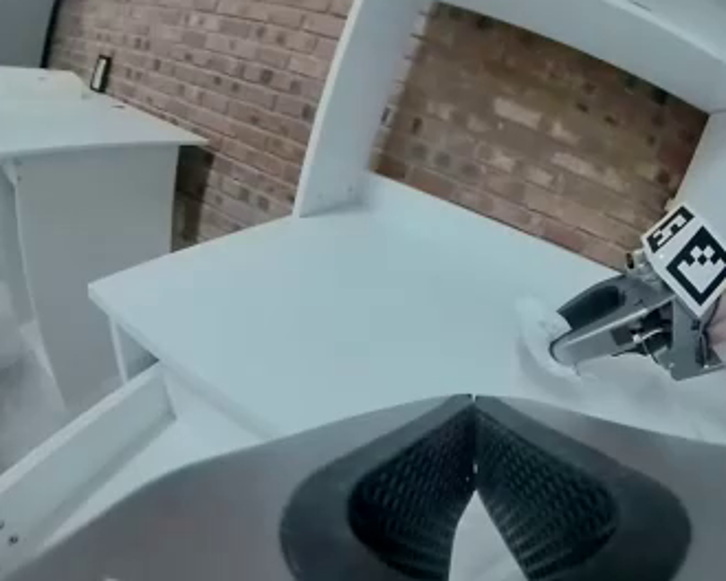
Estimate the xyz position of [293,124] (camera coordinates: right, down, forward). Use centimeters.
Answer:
(-21.2, -44.9, 88.3)

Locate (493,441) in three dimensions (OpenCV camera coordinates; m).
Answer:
(0.035, 0.045, 0.090)

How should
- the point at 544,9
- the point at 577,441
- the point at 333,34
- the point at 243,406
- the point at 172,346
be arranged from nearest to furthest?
the point at 577,441
the point at 243,406
the point at 172,346
the point at 544,9
the point at 333,34

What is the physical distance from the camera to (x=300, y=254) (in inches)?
19.84

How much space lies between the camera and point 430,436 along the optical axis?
83 mm

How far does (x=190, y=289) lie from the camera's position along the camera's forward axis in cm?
36.9

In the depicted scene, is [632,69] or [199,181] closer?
[632,69]

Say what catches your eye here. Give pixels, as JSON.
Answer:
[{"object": "desk drawer", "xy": [27, 483]}]

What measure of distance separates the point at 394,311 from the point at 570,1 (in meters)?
0.541

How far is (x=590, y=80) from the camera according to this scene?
52.3cm

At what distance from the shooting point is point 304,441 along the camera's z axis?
0.084 metres

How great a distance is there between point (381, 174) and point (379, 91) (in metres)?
0.230

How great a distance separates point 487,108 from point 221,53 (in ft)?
2.768

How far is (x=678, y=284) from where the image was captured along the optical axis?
19.3 centimetres

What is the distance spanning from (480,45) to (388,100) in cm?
26.3

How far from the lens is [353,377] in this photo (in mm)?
322

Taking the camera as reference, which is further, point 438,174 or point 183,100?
point 183,100

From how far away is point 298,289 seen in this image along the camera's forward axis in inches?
16.77
